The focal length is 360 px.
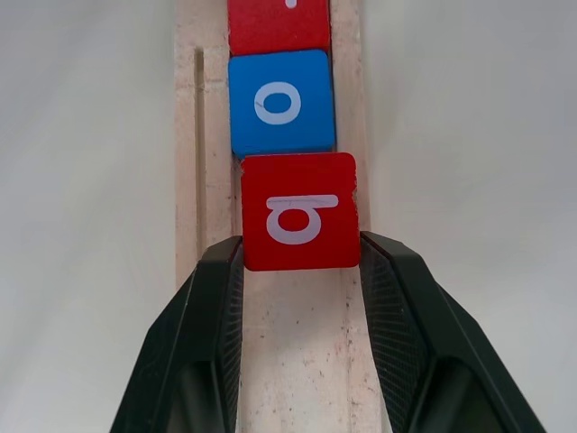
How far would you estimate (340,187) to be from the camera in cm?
9.7

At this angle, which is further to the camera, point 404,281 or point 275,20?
point 275,20

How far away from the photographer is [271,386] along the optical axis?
0.11 metres

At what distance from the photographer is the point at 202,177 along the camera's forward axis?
119 millimetres

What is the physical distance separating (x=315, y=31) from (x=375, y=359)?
9.7 centimetres

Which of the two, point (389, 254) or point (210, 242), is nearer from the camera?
point (389, 254)

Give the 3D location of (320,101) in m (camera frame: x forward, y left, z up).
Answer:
(0.109, -0.011, 0.035)

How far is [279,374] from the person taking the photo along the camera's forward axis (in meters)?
0.11

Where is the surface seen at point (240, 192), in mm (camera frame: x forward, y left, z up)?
(119, 15, 8)

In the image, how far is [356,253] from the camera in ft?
0.31

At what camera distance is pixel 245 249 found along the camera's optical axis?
9.7 cm

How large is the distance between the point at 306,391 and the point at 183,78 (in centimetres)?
11.2

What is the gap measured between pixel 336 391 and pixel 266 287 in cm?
4.1

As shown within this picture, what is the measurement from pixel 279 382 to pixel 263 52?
0.10 metres

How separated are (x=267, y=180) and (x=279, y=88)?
30mm

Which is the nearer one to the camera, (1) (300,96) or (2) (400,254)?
(2) (400,254)

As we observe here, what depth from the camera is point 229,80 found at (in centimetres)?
10.7

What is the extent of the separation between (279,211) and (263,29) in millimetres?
59

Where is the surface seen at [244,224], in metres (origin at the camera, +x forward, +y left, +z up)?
(0.098, 0.011, -0.002)

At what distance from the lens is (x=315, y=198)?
0.318ft

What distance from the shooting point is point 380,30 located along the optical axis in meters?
0.13
